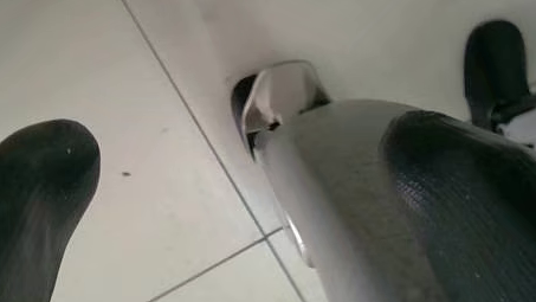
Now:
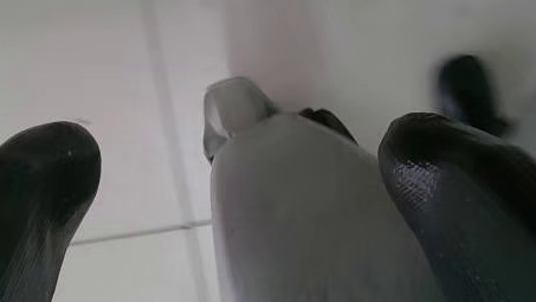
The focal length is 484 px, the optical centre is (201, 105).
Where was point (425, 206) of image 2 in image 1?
on the gripper
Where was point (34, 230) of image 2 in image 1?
on the gripper
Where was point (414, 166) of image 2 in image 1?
on the gripper
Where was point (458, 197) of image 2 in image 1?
on the gripper
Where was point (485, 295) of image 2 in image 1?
on the gripper
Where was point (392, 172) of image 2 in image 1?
on the gripper
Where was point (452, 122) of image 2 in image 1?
on the gripper
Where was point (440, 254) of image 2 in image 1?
on the gripper
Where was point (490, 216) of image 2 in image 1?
on the gripper
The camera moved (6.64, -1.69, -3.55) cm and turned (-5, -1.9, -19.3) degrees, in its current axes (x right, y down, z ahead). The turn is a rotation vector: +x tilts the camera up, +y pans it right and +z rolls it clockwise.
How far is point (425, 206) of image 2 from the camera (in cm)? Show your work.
Same point in image 1: it moves with the camera, so can't triangulate
Estimated depth ≈ 8.7 cm
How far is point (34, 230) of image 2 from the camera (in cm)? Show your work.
Same point in image 1: it moves with the camera, so can't triangulate
Estimated depth ≈ 7.1 cm
